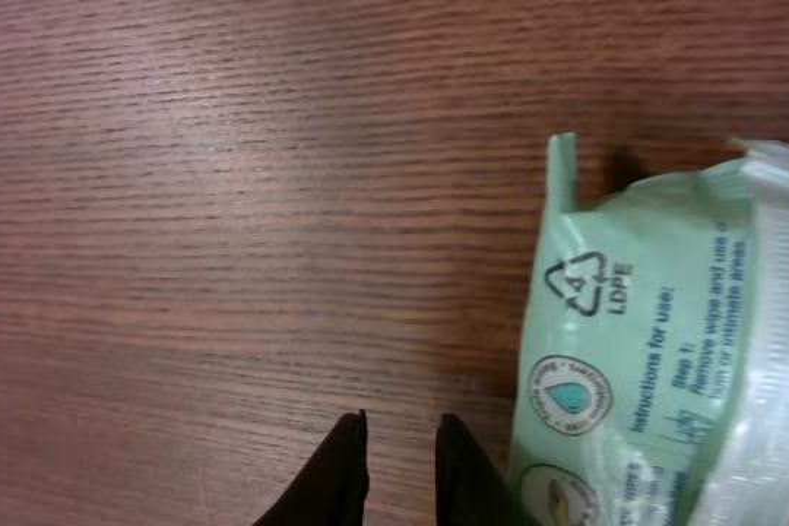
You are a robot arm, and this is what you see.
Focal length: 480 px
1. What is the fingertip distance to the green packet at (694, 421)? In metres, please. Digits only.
0.05
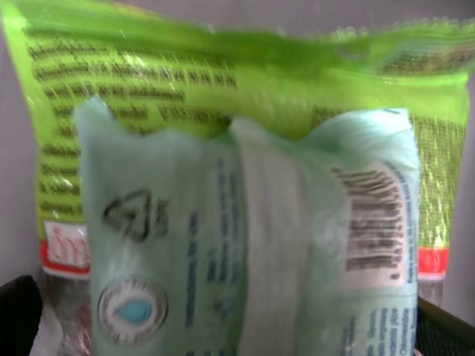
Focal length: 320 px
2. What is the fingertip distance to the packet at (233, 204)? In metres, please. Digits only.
0.04
